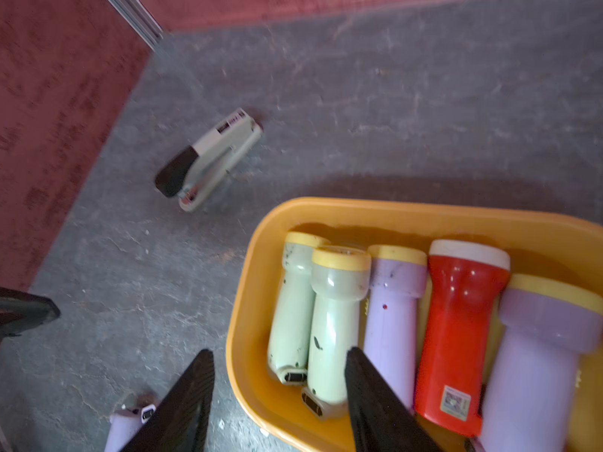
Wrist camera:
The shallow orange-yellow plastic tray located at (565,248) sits 7.5 in from the gripper's fingertips.
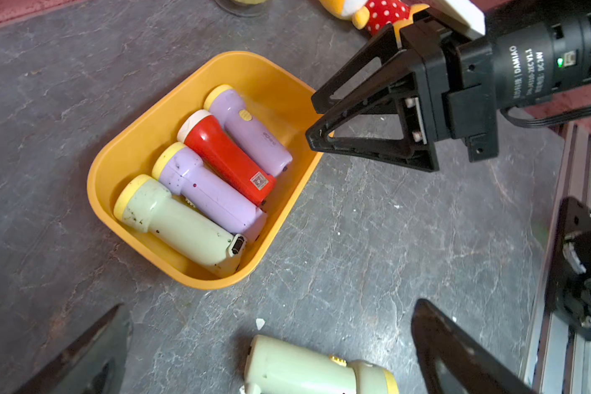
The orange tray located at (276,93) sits 11.9 in from the gripper's fingertips.
